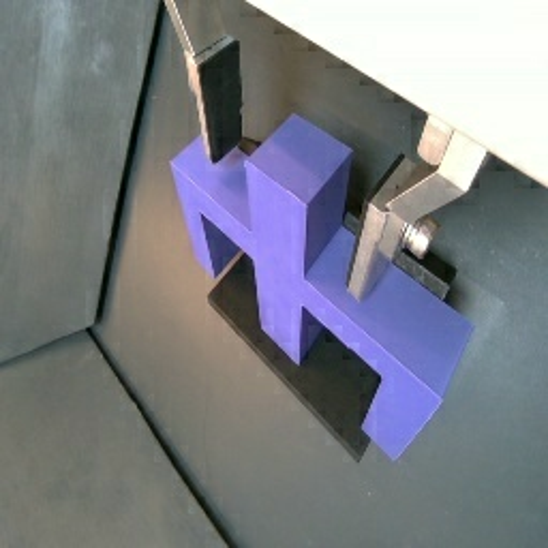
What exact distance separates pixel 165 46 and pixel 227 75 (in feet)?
0.544

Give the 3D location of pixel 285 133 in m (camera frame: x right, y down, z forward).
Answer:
(0.007, -0.043, 0.137)

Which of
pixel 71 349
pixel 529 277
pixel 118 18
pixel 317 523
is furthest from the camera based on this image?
pixel 71 349

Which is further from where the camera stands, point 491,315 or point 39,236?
point 39,236

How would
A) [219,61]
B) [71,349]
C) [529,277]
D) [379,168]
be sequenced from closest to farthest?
[219,61], [529,277], [379,168], [71,349]

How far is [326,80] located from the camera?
0.678 feet

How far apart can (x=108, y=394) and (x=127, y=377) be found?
0.022 meters

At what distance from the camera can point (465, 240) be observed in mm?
173

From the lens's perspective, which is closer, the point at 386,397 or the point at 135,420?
the point at 386,397

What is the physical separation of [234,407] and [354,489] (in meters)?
0.101

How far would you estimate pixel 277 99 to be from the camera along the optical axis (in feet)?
0.742

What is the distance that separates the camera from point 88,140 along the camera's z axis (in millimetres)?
293

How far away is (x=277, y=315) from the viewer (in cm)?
18.3

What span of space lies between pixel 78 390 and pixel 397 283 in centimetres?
33.3

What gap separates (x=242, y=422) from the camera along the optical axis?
0.868 ft

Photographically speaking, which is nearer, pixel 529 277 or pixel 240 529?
pixel 529 277

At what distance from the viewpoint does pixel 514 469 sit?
0.169 metres

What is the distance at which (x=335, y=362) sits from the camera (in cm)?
19.9

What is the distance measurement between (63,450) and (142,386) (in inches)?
3.34

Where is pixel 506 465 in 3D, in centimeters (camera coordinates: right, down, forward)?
(12.3, 7.5, 17.1)

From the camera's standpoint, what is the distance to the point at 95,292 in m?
0.342

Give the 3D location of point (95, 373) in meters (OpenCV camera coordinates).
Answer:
(-0.181, 0.079, 0.348)

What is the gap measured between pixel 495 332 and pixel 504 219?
1.70 inches
